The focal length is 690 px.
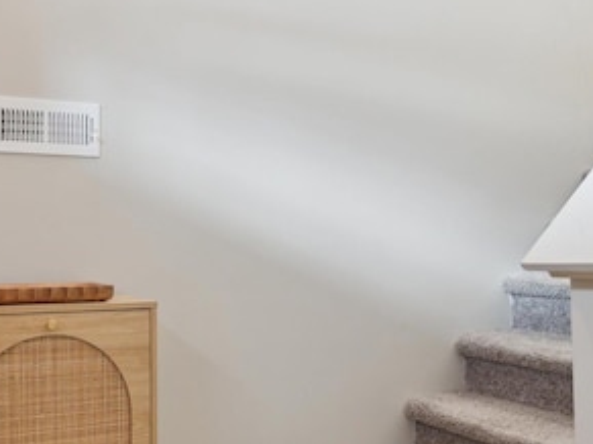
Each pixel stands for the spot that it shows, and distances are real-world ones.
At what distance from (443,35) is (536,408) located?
1.33 m

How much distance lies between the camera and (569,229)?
50.9 inches

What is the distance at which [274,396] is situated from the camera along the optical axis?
2142mm

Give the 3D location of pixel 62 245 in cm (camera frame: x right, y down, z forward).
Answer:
(-64, 6, 181)

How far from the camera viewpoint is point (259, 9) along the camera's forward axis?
2.24 meters

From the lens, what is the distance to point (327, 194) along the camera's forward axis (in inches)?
91.4

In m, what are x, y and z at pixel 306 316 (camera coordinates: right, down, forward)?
(0.03, 0.31, 2.24)

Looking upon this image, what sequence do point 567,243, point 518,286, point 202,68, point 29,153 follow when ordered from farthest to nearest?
point 518,286
point 202,68
point 29,153
point 567,243

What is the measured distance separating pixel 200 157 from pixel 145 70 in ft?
0.98

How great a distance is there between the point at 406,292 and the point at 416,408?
40 centimetres

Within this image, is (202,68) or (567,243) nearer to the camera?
(567,243)

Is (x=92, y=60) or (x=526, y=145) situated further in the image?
(x=526, y=145)

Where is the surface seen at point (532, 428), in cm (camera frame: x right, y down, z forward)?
(65, 58, 203)

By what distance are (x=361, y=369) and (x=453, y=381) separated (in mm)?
411

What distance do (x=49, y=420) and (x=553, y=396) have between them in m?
1.52

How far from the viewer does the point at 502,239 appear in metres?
2.78

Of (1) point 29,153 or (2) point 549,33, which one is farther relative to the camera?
(2) point 549,33

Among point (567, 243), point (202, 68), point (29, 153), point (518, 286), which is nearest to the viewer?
point (567, 243)

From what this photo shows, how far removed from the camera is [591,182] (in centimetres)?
135

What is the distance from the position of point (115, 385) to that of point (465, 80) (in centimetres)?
179

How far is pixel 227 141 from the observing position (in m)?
2.13

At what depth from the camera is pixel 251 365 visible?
210 centimetres

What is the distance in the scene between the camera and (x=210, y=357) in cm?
203
